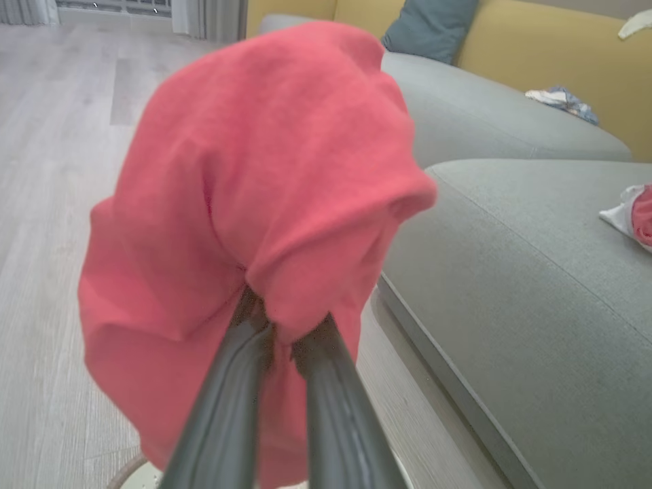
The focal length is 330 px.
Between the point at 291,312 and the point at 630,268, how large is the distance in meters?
0.484

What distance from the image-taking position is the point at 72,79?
149.0 centimetres

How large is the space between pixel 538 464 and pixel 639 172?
0.627m

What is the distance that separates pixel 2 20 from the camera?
212.2 centimetres

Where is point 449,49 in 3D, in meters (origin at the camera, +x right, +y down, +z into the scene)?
(0.585, -0.928, 1.593)

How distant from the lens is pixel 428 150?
3.708ft

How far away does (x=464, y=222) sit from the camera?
1.679ft

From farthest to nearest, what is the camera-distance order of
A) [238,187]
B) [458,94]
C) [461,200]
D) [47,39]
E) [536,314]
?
[47,39]
[458,94]
[461,200]
[536,314]
[238,187]

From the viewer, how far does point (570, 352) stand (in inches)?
15.43

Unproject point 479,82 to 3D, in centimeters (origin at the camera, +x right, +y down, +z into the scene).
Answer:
(57.6, -61.1, 128.1)

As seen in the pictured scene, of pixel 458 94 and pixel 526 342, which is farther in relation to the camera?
pixel 458 94

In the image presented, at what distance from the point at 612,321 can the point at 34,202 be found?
1.144 metres

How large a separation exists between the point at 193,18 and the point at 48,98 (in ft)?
6.977

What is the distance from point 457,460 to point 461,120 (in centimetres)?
87.8

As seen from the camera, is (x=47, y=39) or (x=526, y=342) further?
(x=47, y=39)

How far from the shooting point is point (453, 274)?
0.526 metres

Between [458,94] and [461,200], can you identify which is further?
[458,94]

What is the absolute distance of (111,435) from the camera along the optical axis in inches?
17.74

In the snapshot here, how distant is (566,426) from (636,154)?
1.125m

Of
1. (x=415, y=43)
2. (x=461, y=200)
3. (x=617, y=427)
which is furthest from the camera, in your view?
(x=415, y=43)

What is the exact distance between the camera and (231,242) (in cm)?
8.5

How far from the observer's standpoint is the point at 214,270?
0.312ft

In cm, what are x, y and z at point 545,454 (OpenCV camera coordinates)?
(26.3, 25.1, 41.9)
